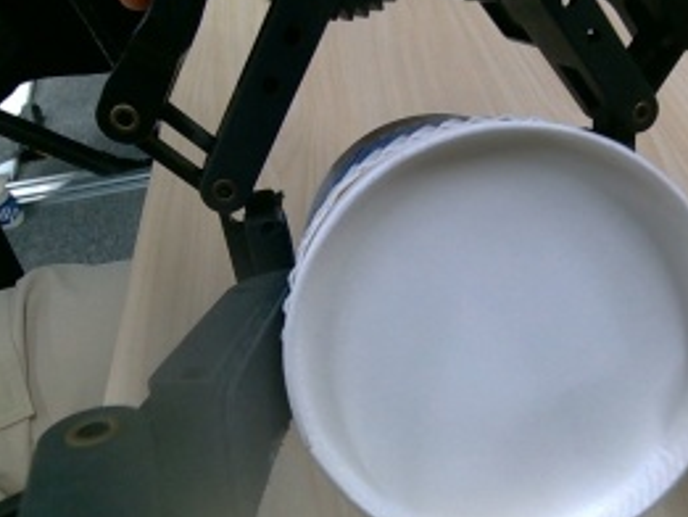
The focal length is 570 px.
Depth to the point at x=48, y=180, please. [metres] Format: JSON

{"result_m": 1.404}

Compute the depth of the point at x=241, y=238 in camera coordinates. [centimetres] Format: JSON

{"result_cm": 13.1}

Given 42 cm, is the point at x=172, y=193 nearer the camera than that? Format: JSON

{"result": true}

